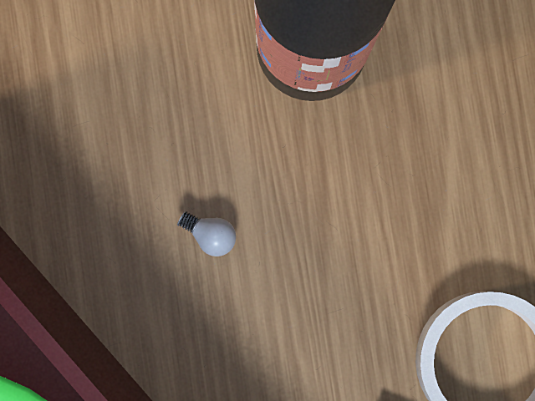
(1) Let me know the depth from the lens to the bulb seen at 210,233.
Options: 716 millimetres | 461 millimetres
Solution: 716 millimetres
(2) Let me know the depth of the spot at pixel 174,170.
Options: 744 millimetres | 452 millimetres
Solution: 744 millimetres
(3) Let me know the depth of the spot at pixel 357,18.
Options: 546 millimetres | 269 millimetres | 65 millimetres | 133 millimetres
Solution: 546 millimetres
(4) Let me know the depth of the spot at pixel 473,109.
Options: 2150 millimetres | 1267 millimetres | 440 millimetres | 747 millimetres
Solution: 747 millimetres
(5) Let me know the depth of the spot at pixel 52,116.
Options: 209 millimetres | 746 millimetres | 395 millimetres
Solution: 746 millimetres
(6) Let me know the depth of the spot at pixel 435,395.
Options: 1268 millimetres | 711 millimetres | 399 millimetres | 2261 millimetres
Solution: 711 millimetres
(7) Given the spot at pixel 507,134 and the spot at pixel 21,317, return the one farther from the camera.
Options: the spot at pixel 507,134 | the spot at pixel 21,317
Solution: the spot at pixel 507,134
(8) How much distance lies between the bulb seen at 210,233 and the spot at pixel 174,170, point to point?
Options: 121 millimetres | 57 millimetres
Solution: 57 millimetres
